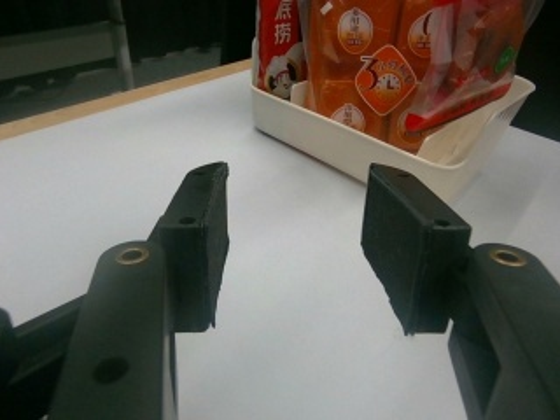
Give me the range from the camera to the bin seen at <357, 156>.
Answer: 33.0 centimeters from the camera.
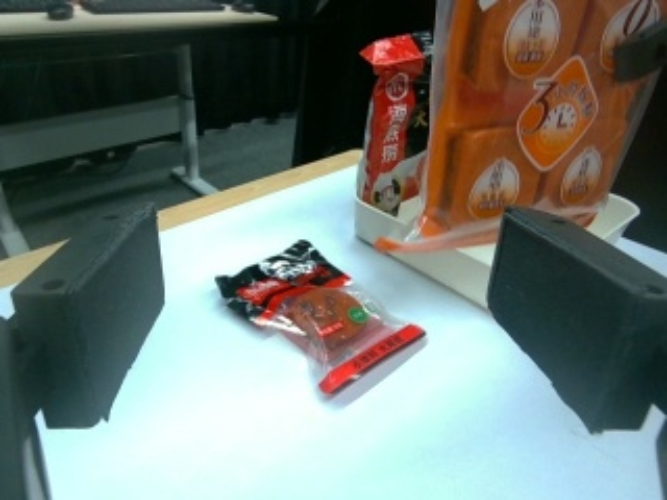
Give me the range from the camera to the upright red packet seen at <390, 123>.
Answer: 43.5 centimeters from the camera.
